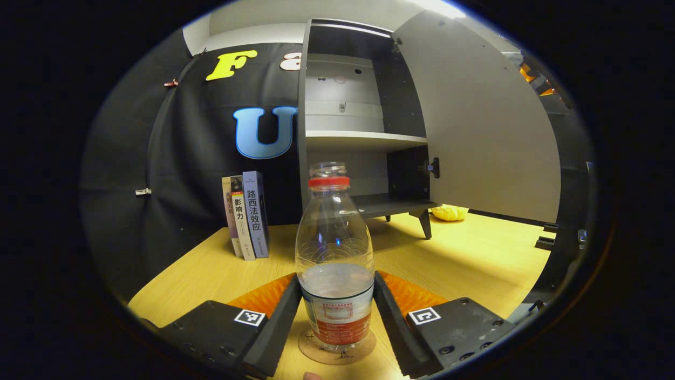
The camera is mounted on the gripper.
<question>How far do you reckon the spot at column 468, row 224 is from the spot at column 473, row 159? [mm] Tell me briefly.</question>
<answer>My estimate is 424mm.</answer>
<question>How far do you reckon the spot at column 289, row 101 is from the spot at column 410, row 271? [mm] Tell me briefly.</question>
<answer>My estimate is 948mm.</answer>
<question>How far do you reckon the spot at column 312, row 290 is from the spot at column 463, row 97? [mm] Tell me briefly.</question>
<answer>My estimate is 500mm.</answer>
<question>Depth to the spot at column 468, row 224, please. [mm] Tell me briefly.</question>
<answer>Around 555mm.</answer>
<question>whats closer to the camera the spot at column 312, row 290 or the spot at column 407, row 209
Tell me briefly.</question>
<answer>The spot at column 312, row 290 is nearer.</answer>
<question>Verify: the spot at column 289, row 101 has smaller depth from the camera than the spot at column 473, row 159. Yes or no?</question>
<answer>No.</answer>
